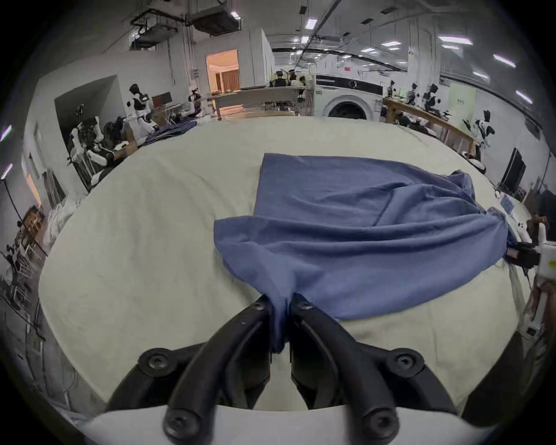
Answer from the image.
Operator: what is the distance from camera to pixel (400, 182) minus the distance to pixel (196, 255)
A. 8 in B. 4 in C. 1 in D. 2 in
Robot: D
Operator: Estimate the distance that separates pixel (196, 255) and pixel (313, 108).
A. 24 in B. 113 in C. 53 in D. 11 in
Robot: C
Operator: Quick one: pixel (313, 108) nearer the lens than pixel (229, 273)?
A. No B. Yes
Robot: A
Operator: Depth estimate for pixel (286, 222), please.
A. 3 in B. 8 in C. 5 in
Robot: B
